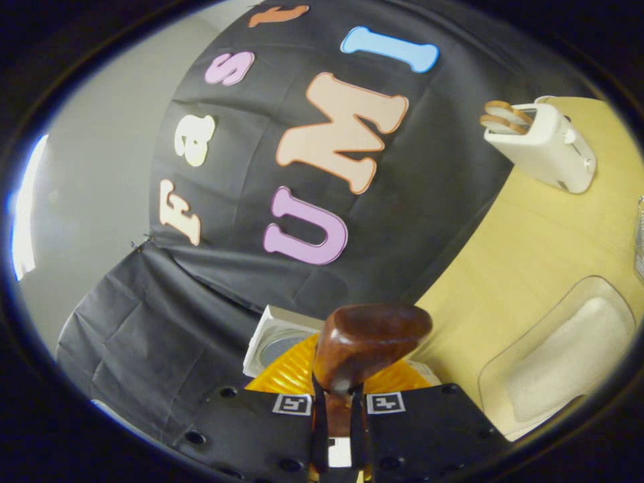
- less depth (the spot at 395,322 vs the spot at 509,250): The spot at 395,322.
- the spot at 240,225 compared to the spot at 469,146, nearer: The spot at 469,146.
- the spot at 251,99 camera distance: 0.54 m.
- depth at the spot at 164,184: 0.66 m.
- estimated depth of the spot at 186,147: 0.62 m.
